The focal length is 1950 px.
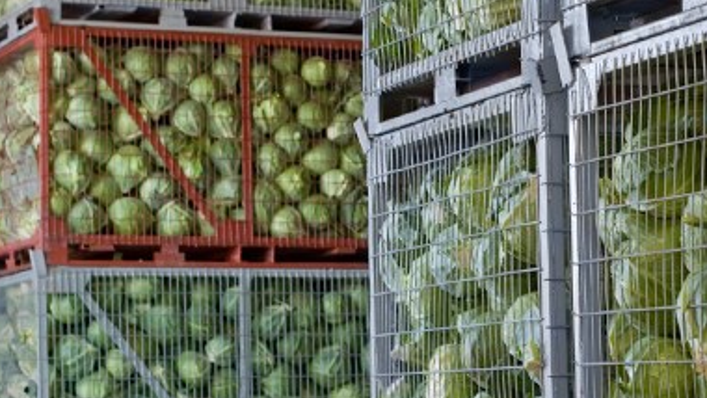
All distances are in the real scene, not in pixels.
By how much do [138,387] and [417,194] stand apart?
4.15 meters

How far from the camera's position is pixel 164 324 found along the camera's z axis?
33.4 ft

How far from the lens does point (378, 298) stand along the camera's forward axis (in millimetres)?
6591

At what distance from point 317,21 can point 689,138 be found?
6.04 metres

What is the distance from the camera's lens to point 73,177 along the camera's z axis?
1004cm

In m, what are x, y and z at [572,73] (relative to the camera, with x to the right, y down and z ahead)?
(0.59, -0.34, 5.27)

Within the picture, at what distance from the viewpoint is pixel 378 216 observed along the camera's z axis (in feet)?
21.7

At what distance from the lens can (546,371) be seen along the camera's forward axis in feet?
17.6

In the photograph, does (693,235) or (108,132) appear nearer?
(693,235)

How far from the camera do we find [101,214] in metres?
10.1

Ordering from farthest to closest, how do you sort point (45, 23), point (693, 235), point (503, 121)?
point (45, 23) → point (503, 121) → point (693, 235)

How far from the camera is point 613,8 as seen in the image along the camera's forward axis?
5292mm

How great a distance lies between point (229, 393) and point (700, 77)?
228 inches

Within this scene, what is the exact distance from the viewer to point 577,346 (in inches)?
202

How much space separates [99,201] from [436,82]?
4323 millimetres

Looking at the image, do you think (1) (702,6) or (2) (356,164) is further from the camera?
(2) (356,164)

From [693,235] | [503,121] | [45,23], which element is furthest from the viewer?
[45,23]

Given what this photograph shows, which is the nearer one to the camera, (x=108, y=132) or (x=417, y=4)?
(x=417, y=4)

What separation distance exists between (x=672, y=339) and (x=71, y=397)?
5.72 metres

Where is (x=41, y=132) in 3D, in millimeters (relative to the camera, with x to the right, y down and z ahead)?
(-1582, -337, 10035)

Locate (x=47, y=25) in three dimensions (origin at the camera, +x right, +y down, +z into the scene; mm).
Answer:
(-1554, -886, 10026)

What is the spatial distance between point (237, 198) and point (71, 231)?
2.98 ft

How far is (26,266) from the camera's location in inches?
409
